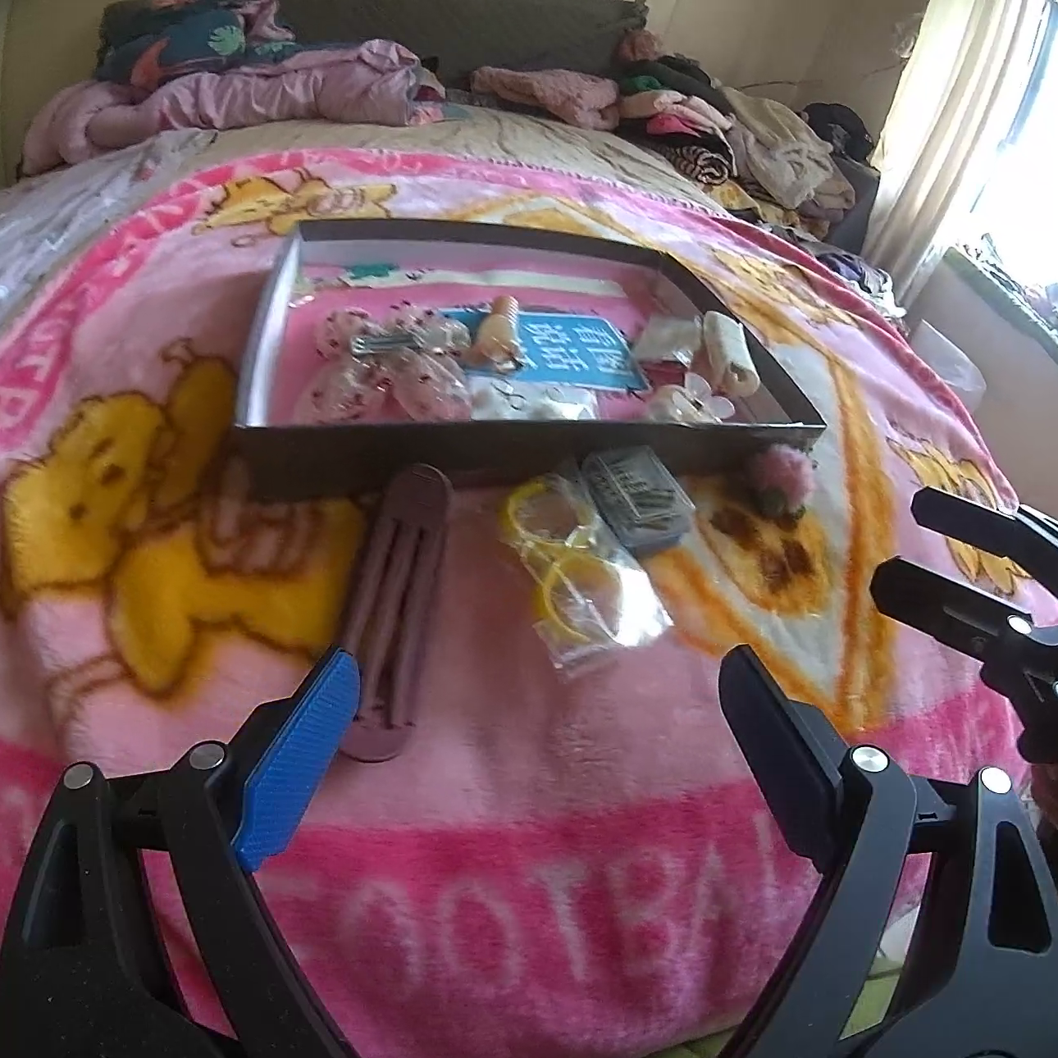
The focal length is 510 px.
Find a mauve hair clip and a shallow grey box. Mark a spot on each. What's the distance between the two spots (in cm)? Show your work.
Mauve hair clip: at (383, 635), depth: about 16.2 cm
Shallow grey box: at (352, 457), depth: about 17.9 cm
Gap in the image plane: about 6.5 cm
Depth gap = 17.9 - 16.2 = 1.7 cm
Total distance = sqrt(gap in the image plane^2 + depth gap^2) = sqrt(6.5^2 + 1.7^2) = 6.7 cm
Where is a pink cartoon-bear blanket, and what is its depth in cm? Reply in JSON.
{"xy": [570, 875], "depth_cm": 13.5}
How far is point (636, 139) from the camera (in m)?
1.31
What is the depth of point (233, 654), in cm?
14.4
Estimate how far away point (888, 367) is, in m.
0.47
